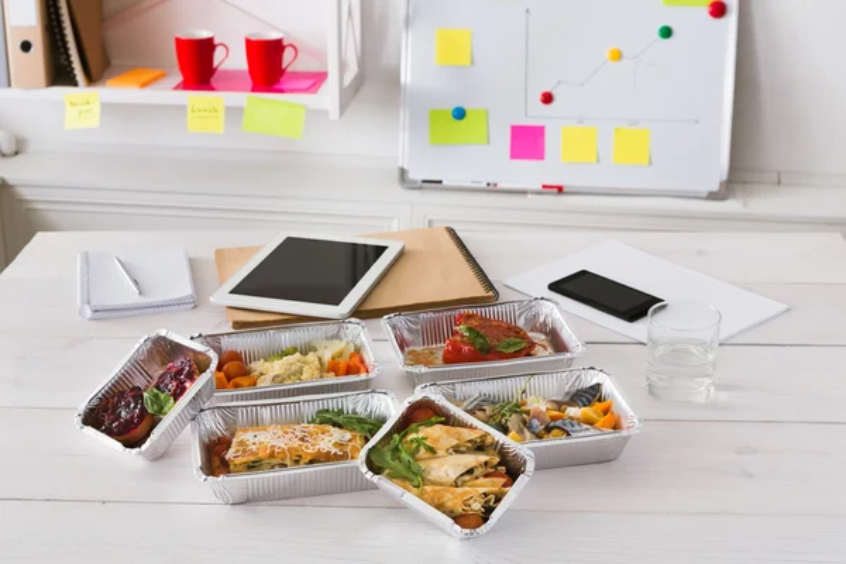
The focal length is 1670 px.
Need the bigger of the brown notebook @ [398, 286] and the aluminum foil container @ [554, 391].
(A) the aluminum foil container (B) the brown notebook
(B) the brown notebook

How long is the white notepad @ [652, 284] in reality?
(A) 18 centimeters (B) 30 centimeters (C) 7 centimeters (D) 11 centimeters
(B) 30 centimeters

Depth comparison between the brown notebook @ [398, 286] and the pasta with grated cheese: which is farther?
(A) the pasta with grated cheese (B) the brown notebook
(B) the brown notebook

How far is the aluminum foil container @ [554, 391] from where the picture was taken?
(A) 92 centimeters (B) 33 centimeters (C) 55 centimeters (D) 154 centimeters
(D) 154 centimeters

